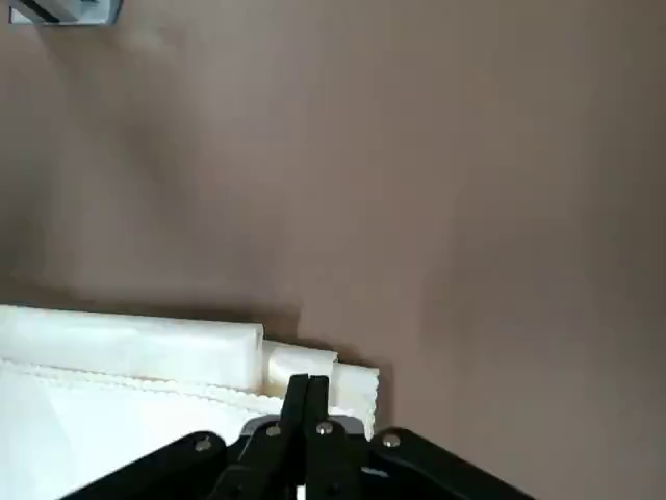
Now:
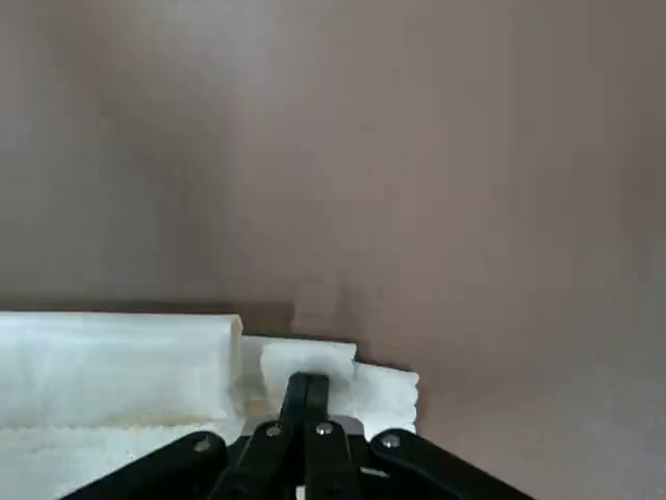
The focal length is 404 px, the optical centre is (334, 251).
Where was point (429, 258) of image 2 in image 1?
[372, 285]
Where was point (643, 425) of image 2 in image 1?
[507, 392]
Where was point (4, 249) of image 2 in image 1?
[85, 278]
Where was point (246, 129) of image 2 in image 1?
[250, 197]
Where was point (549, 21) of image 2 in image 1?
[451, 125]
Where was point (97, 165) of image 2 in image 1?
[148, 220]
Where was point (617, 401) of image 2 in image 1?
[491, 377]
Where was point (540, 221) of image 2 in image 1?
[444, 260]
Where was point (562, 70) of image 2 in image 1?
[459, 159]
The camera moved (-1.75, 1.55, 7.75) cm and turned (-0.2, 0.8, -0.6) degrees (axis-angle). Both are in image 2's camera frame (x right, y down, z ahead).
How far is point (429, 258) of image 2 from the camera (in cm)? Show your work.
Same point in image 1: (372, 285)
Lens distortion: small
Corrected for the turn = (372, 285) rotated by (0.2, -0.8, 0.6) degrees = (366, 284)
Parallax in x = 366 - 429 = -63 px
Pixels from centre = 366 - 334 = 32 px
Depth = (focal length · move right - pixels from centre · move ahead) / parallax = (404 · (-1.75) - 32 · 7.75) / (-63) = (-707 - 248) / (-63) = -955 / (-63) = 15.2 cm
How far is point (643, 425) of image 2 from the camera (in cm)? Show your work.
Same point in image 1: (507, 392)
Lens distortion: small
Corrected for the turn = (507, 392) rotated by (0.2, -0.8, 0.6) degrees = (499, 391)
Parallax in x = 499 - 643 = -144 px
Pixels from centre = 499 - 334 = 165 px
Depth = (focal length · move right - pixels from centre · move ahead) / parallax = (404 · (-1.75) - 165 · 7.75) / (-144) = (-707 - 1278.75) / (-144) = -1985.75 / (-144) = 13.8 cm
